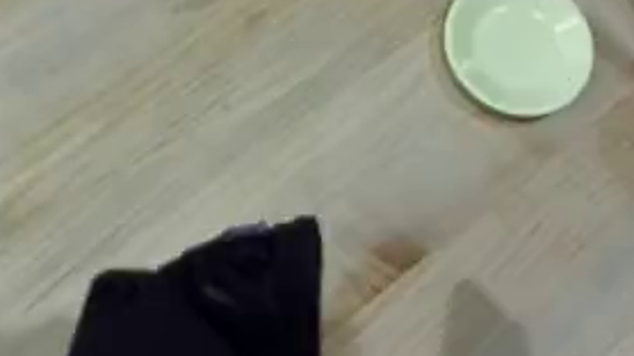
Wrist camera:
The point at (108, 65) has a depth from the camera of 40.0 cm.
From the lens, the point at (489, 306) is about 39.8 cm away.
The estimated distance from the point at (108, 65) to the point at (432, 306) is 19.3 cm.
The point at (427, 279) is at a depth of 39.7 cm.
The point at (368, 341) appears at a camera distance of 38.5 cm.
